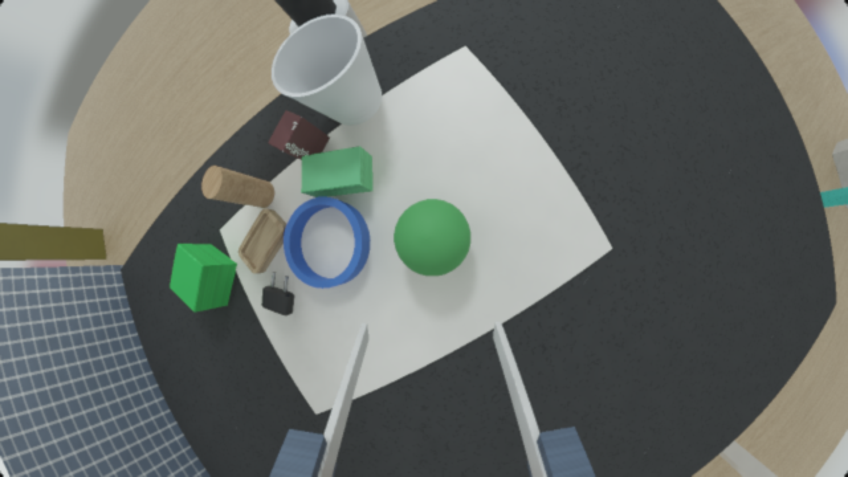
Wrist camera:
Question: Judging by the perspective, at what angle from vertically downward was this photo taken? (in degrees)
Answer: 10°

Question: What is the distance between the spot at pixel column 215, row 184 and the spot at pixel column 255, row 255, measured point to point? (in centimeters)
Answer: 11 cm

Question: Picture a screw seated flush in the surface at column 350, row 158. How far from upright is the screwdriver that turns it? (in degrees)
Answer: 0°

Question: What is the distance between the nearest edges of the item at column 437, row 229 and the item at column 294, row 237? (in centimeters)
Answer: 4 cm

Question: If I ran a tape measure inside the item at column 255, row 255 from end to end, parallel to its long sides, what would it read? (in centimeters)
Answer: 6 cm

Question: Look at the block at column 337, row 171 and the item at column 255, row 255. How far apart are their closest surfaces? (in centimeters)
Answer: 5 cm

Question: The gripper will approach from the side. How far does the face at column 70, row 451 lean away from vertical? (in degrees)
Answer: 0°

